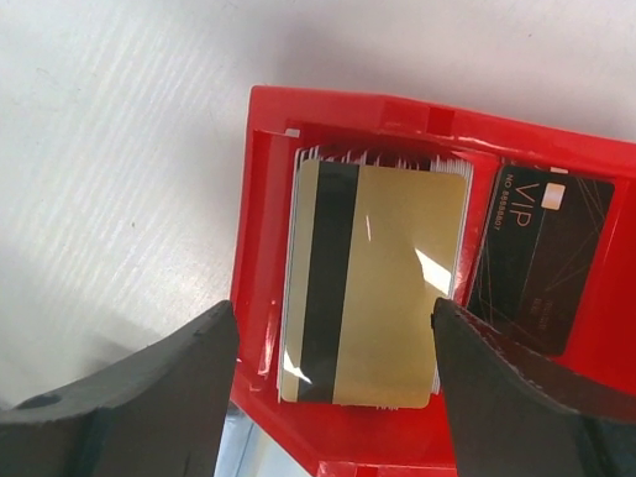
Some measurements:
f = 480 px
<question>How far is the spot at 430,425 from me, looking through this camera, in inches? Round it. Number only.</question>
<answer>7</answer>
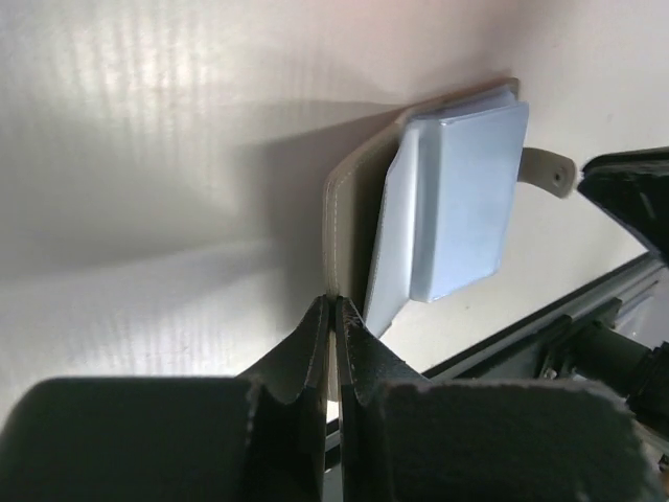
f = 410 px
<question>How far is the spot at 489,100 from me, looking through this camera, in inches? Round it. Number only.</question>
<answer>7</answer>
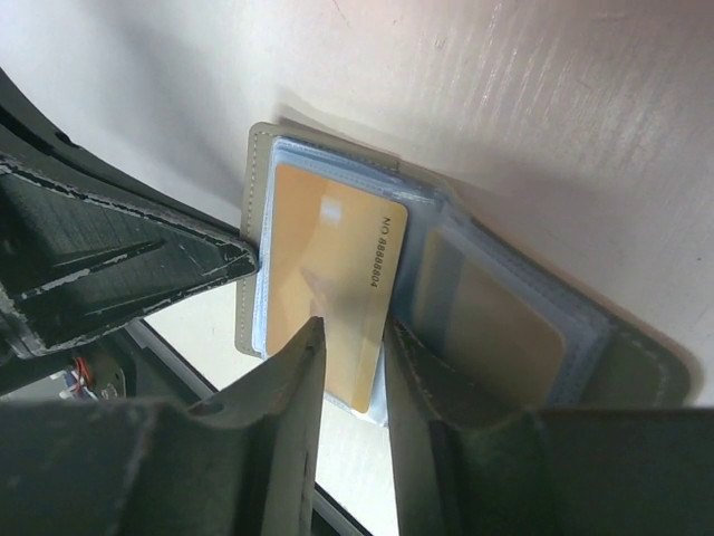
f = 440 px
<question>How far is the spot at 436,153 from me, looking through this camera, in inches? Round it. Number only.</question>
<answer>5</answer>
